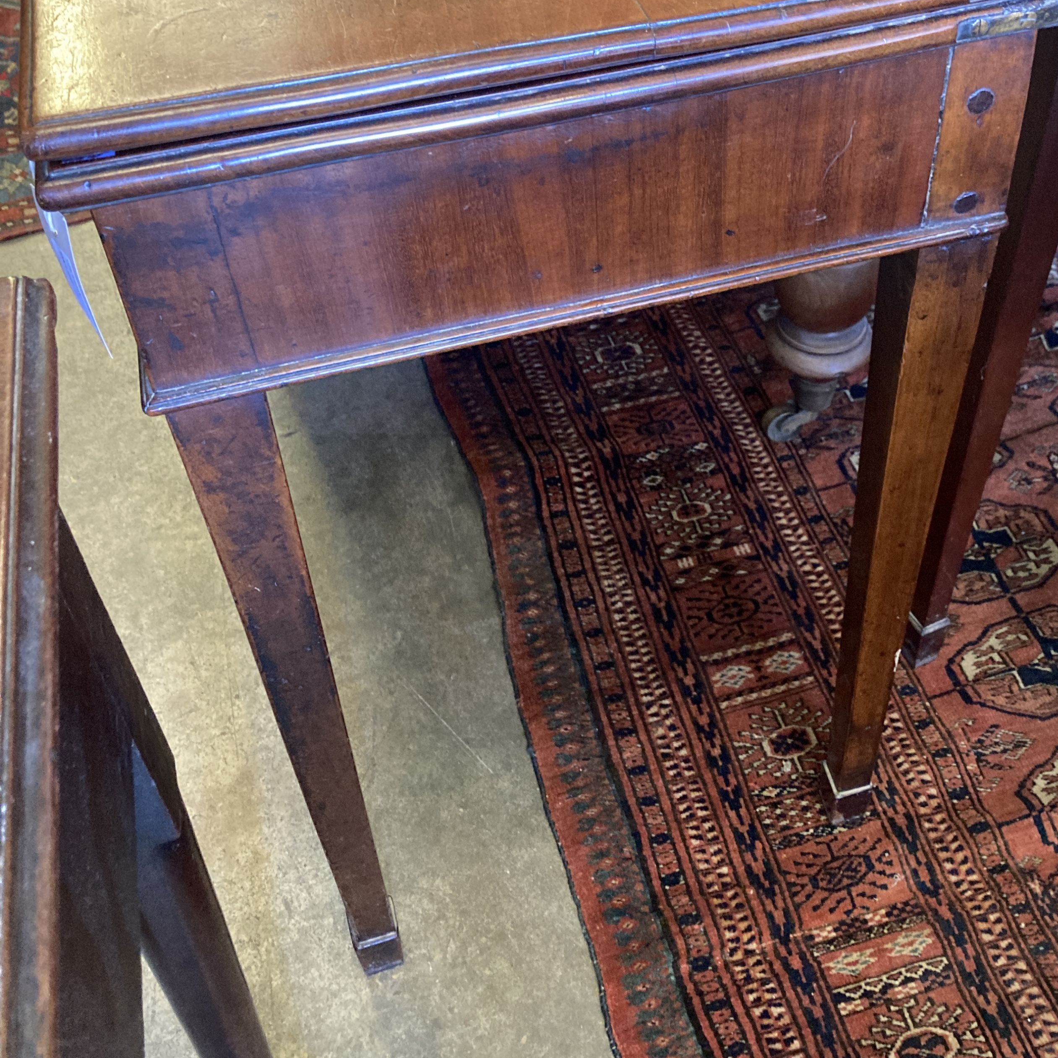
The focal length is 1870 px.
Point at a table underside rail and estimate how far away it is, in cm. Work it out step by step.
Position in the image: (559, 221)
Opposite edges: (130, 308), (1016, 127)
Span in pixels = sqrt((1016 - 130)^2 + (308 - 127)^2) = 904 px
Actual span: about 40.2 cm
Distance from the camera = focal length * actual span / span in pixels = 1870 * 40.2 / 904 = 83.2 cm
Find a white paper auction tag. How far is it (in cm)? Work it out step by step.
Position in the image: (68, 261)
Opposite edges: (31, 169), (111, 357)
Span in pixels = sqrt((111 - 31)^2 + (357 - 169)^2) = 204 px
Actual span: about 8.8 cm
Distance from the camera = focal length * actual span / span in pixels = 1870 * 8.8 / 204 = 80.7 cm
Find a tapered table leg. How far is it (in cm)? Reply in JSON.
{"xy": [158, 922], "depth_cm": 83.6}
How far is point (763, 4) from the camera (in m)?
0.796
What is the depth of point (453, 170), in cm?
79.9
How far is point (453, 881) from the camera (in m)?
1.233
